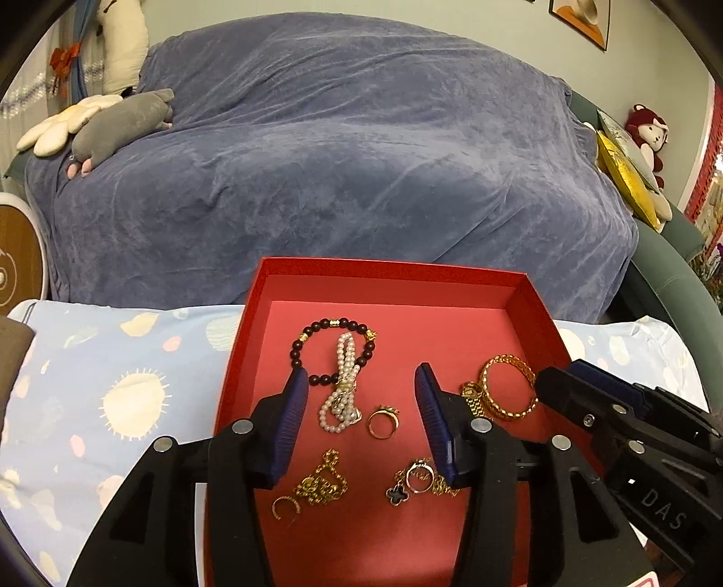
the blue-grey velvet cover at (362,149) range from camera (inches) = 22.2
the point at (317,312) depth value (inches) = 9.4
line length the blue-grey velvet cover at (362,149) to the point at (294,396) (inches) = 23.7
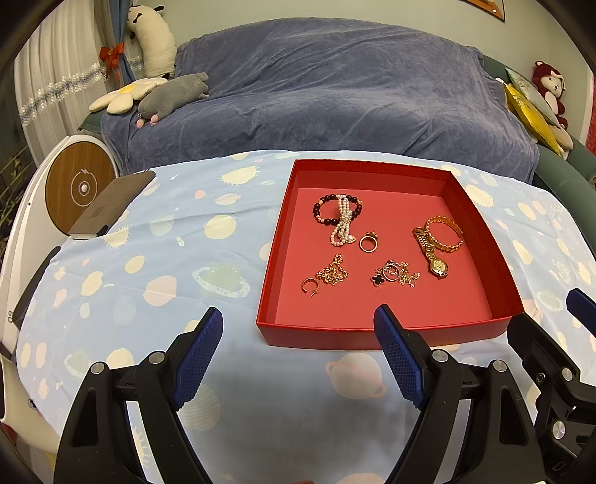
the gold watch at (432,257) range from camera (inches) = 9.3
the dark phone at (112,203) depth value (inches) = 13.9
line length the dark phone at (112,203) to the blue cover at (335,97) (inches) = 33.4
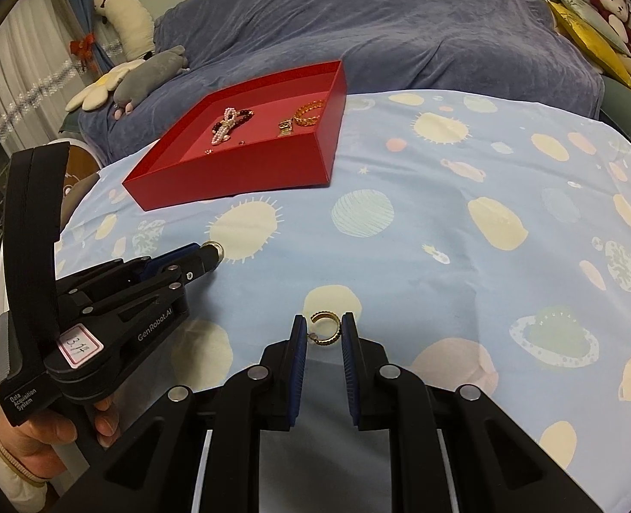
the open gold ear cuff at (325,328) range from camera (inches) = 5.8
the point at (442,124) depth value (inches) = 9.5
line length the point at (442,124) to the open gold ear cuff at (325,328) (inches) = 9.8
